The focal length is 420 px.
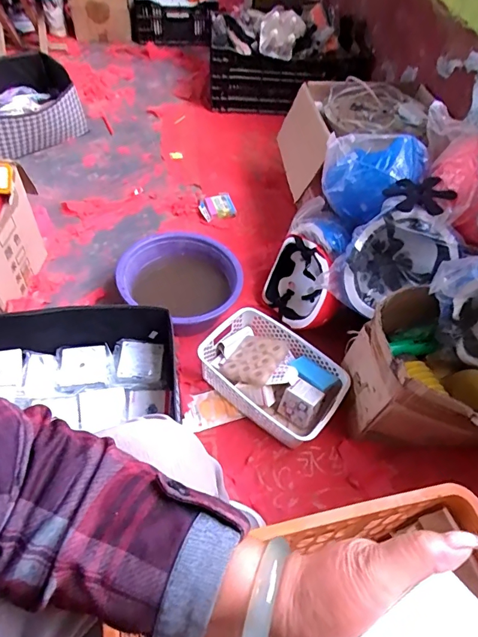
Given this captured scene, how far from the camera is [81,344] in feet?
2.916

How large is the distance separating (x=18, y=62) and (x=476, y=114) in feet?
5.115

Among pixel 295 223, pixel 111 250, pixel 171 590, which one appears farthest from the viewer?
pixel 111 250

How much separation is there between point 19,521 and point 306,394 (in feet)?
2.056

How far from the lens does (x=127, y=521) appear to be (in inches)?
10.30

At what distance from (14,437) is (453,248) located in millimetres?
811

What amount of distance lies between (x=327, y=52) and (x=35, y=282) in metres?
1.325

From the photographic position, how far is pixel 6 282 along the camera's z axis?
3.169ft

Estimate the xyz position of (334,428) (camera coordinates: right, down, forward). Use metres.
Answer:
(0.199, 0.229, 0.870)

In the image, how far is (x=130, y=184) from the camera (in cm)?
141.9

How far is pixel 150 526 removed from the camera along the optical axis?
0.260 metres

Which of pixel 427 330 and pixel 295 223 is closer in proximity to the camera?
pixel 427 330

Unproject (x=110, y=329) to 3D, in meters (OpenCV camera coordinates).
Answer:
(-0.265, 0.023, 0.860)

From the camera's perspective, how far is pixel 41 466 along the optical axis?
0.903ft

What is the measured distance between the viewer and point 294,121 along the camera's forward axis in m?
1.257

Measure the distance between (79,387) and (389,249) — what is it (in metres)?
0.719

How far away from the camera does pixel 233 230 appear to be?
127.4 cm

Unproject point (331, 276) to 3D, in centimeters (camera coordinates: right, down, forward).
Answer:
(19.3, -8.8, 87.4)

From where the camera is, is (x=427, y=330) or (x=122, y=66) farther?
(x=122, y=66)

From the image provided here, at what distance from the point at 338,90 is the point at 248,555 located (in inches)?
48.73

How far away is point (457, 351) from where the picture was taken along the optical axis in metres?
0.784

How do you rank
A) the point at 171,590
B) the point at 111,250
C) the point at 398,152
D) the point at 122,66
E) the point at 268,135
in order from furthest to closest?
the point at 122,66
the point at 268,135
the point at 111,250
the point at 398,152
the point at 171,590

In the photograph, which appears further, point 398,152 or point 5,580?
point 398,152
